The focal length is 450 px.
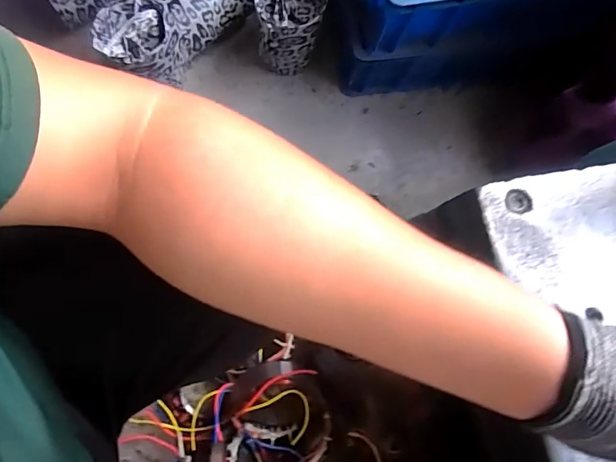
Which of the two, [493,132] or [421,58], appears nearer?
[421,58]

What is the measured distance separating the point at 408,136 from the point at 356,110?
11.3 centimetres

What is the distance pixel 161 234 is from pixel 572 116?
700 mm

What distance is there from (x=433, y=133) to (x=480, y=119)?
0.285ft

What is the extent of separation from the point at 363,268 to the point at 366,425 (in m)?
0.51

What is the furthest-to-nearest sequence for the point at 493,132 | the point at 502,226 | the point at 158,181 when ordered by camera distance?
1. the point at 493,132
2. the point at 502,226
3. the point at 158,181

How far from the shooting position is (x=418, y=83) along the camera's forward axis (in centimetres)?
84.4

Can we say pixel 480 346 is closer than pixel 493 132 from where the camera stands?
Yes

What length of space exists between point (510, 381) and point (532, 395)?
11 millimetres

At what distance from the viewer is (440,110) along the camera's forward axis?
0.86 meters

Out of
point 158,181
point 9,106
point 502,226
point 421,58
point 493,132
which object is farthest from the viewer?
point 493,132

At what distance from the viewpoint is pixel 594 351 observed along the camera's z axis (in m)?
0.21

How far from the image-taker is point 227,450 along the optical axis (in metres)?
0.63

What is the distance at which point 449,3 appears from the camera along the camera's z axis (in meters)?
0.60

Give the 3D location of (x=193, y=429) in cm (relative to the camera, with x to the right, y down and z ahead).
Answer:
(-17.6, 29.8, 70.0)

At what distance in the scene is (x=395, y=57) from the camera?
71.5 centimetres

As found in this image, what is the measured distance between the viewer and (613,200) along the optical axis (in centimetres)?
39.0

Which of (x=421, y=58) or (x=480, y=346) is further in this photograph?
(x=421, y=58)

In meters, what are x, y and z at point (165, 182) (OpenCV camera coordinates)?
(-0.076, -0.026, 0.230)

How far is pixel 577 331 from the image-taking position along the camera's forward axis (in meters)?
0.21

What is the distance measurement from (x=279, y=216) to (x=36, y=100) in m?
0.13

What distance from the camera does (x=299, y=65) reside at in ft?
2.66

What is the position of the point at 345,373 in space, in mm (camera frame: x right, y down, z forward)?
(52, 204, 681)
